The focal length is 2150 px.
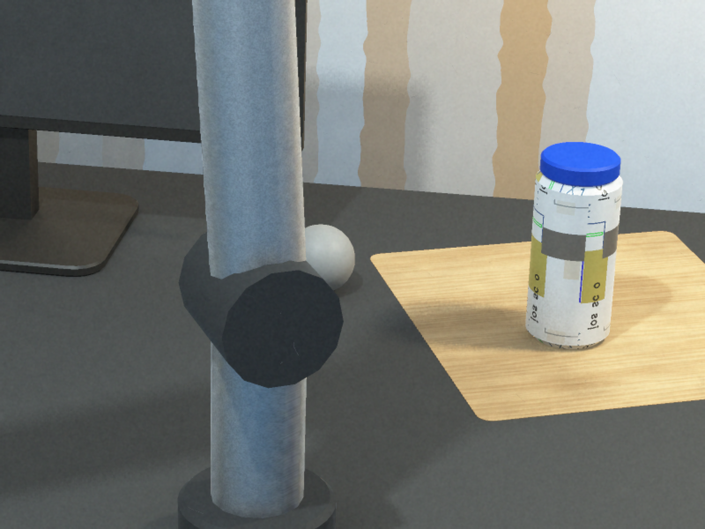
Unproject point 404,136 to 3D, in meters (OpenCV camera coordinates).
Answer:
(0.053, -0.131, 2.191)

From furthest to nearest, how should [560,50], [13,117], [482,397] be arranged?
[560,50], [13,117], [482,397]

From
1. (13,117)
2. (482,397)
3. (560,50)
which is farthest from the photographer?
(560,50)

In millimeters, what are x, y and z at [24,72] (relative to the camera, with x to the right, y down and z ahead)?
(-277, -162, 1811)

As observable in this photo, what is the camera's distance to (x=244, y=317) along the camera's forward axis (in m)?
1.297

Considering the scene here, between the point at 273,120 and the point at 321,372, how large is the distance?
41.5 cm

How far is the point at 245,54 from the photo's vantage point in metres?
1.245

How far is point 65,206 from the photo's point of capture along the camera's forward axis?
1907 millimetres

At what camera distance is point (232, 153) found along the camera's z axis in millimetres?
1273

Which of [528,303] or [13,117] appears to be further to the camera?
[13,117]

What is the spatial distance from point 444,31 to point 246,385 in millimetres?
875

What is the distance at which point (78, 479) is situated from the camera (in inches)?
58.45

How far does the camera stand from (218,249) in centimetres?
130.9

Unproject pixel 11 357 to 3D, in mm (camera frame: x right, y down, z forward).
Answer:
(-263, 72, 1653)

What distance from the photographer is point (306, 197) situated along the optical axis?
197.0cm

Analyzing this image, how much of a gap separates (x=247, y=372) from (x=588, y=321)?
445 mm

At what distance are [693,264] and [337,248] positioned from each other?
32.5cm

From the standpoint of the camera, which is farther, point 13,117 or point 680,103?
point 680,103

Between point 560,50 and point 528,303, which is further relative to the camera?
point 560,50

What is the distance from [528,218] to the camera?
76.43 inches

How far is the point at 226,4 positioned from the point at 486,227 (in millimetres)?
720

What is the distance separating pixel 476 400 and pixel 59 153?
78.6cm

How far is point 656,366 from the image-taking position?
167.2 centimetres
